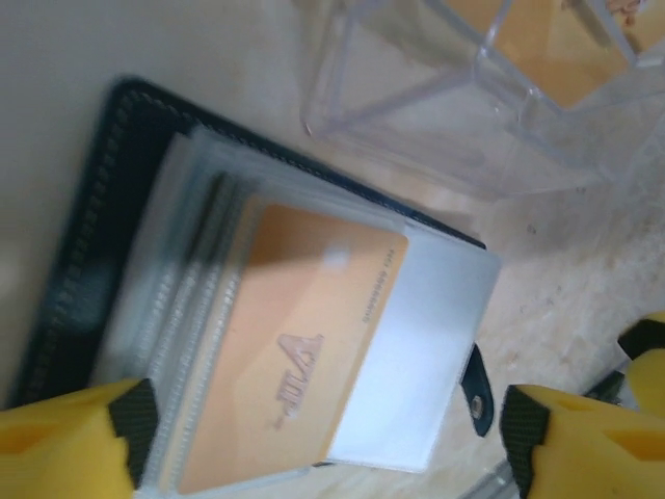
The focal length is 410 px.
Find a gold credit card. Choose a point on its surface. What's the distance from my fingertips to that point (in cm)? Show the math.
Where the fingertips would meet: pixel (329, 402), depth: about 9.4 cm
Gold credit card: pixel (319, 272), depth: about 11.5 cm
Forward = object depth - fingertip depth = 11.5 - 9.4 = 2.1 cm
Right of the fingertips: about -0.3 cm
Down from the fingertips: about -2.9 cm
Total distance = sqrt(forward^2 + right^2 + down^2) = sqrt(2.1^2 + (-0.3)^2 + (-2.9)^2) = 3.6 cm
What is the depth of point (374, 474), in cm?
20.0
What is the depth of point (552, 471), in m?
0.075
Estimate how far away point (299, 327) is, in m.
0.117
